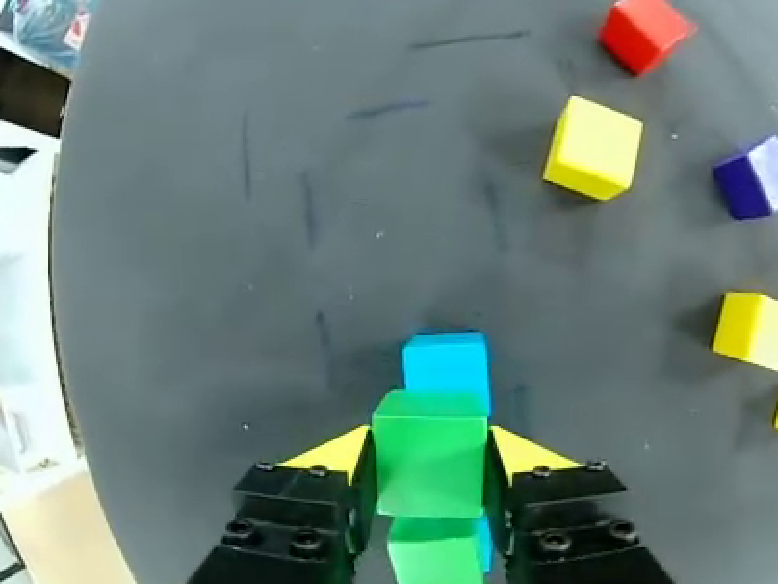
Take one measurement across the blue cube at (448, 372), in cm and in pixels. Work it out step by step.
Physical span ≈ 3.1 cm
Edges: (403, 372), (488, 372)
Apparent span = 488 - 403 = 85 px
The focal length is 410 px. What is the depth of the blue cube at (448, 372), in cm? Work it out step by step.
Distance = focal length * physical span / apparent span = 410 * 3.1 / 85 = 15.0 cm
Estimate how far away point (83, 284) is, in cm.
19.4
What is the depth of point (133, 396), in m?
0.190
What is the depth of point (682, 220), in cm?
16.5
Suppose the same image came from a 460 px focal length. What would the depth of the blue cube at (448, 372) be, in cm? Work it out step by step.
Distance = focal length * physical span / apparent span = 460 * 3.1 / 85 = 16.8 cm
